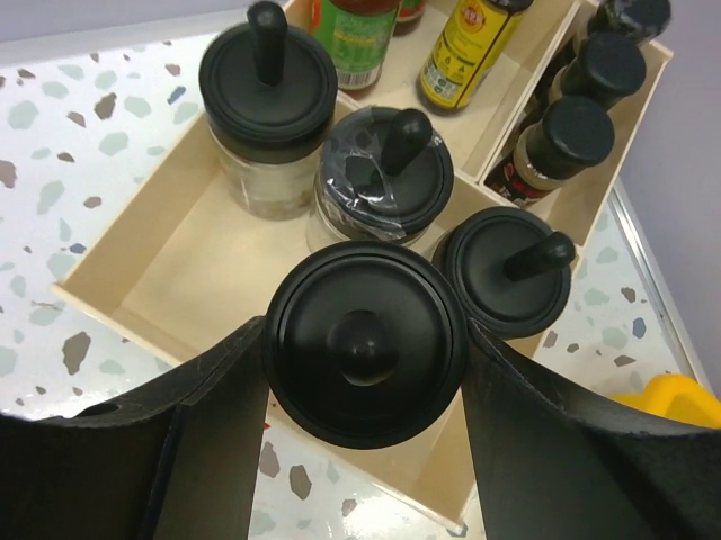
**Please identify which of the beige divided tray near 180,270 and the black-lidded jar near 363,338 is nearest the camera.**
Going with the black-lidded jar.

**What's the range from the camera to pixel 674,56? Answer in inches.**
Depth: 12.9 inches.

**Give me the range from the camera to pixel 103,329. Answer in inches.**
Estimated at 10.6 inches.

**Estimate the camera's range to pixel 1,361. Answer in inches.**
The camera is 10.0 inches from pixel 1,361.

